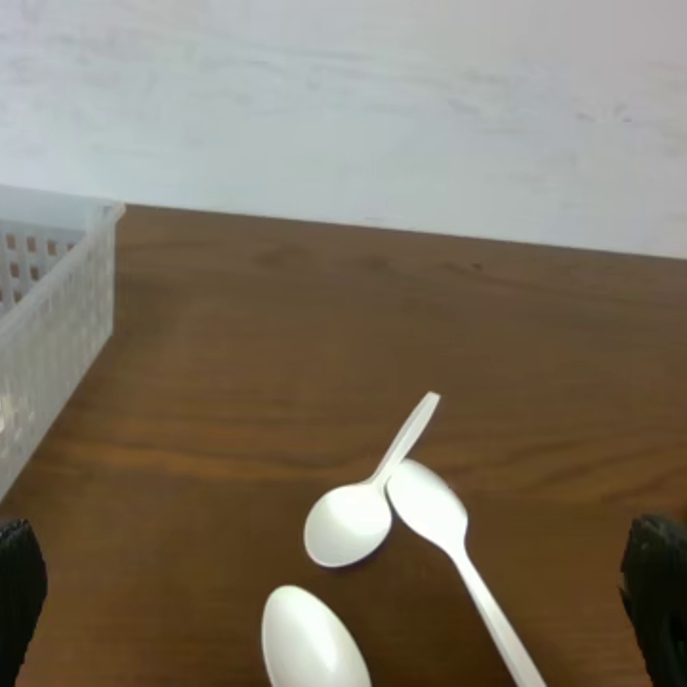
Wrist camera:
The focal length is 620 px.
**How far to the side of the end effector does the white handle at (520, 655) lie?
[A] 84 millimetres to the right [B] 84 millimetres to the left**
A

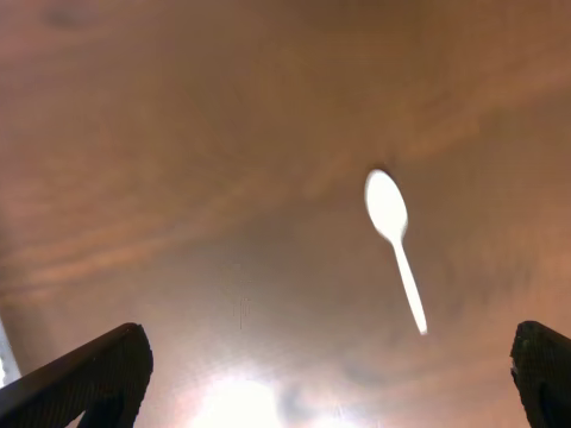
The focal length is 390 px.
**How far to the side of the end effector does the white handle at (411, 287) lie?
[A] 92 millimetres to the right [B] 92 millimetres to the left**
A

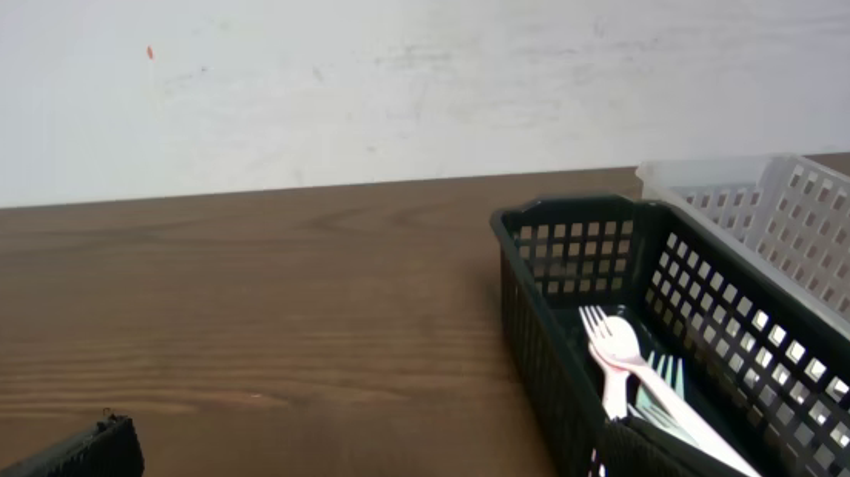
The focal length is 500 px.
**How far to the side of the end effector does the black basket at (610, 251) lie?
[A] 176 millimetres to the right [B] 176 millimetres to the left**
A

